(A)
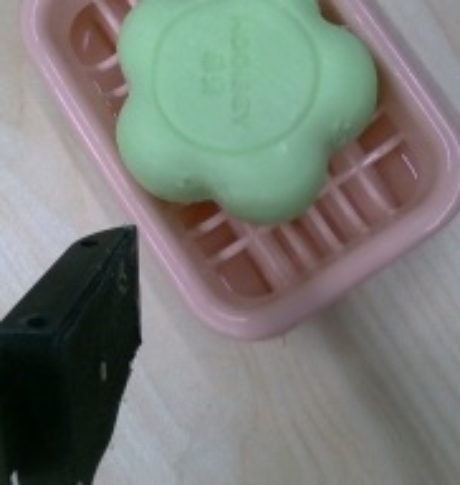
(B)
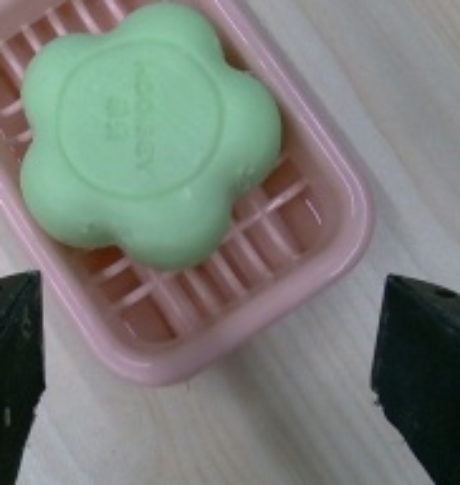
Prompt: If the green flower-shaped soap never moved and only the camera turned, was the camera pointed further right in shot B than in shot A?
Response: Yes.

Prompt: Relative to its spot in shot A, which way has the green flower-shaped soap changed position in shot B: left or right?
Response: Left.

